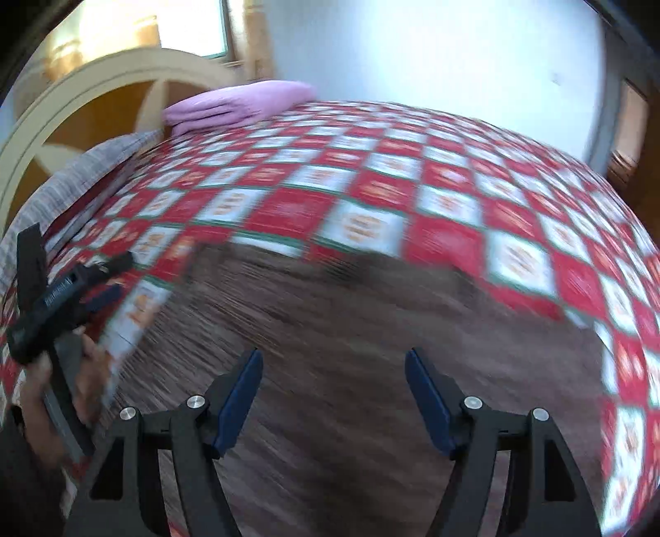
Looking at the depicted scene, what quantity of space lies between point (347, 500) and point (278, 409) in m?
0.076

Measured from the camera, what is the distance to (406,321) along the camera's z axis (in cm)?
19.3

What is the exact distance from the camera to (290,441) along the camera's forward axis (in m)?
0.137

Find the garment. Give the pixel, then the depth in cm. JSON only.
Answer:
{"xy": [330, 313], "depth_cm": 20.4}

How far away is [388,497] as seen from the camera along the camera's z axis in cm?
10.8

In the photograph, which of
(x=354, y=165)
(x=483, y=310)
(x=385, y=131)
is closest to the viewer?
(x=483, y=310)

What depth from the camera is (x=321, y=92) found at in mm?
1521

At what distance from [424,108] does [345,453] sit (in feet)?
3.791

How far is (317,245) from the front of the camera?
26.5cm

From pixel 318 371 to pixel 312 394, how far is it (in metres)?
0.018

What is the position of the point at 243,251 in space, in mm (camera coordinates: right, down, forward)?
(-92, -34, 251)

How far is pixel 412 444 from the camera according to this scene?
0.129m

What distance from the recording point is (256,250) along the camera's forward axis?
0.829ft

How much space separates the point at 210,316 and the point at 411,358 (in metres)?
0.171

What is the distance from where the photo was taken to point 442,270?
225 millimetres

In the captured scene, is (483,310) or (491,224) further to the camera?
(491,224)

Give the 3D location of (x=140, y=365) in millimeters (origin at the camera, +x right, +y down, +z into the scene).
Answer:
(-171, 73, 170)

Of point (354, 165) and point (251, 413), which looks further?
point (354, 165)
